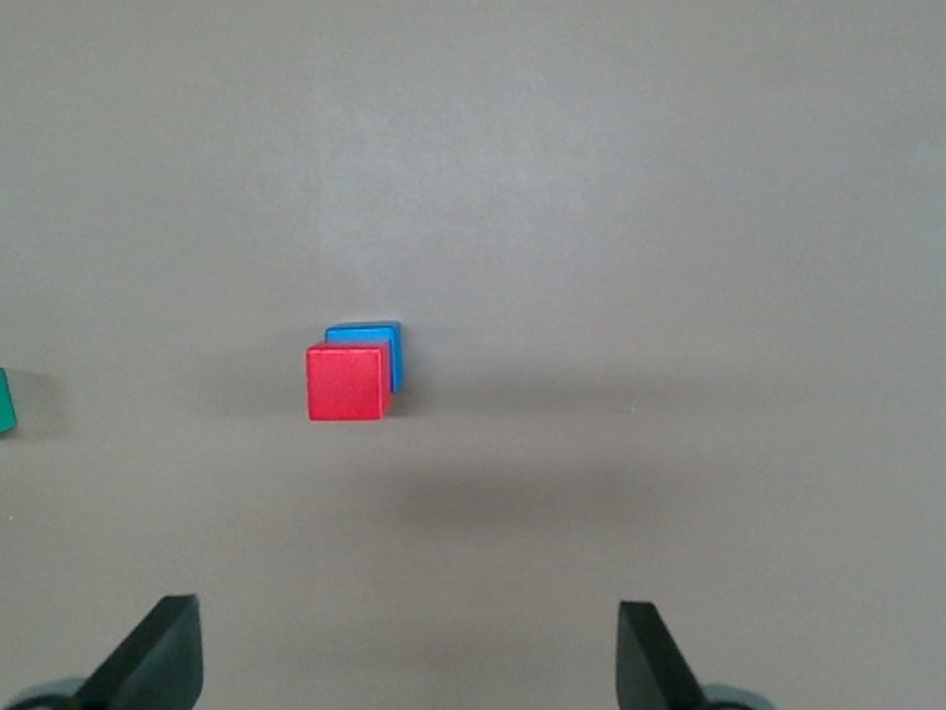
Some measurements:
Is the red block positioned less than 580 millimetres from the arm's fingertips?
yes

